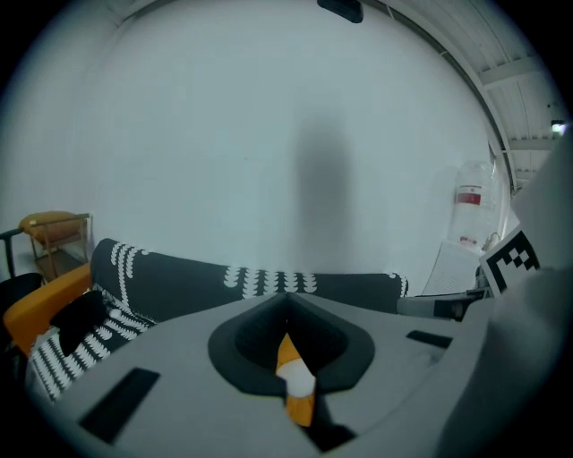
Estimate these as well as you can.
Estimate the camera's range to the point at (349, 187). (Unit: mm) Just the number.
446
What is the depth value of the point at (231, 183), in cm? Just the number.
41.3
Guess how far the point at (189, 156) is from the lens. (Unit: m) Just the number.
0.379
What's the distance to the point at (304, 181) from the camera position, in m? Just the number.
0.431
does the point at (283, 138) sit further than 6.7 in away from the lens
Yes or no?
yes
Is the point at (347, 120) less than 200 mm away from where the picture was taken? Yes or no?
no
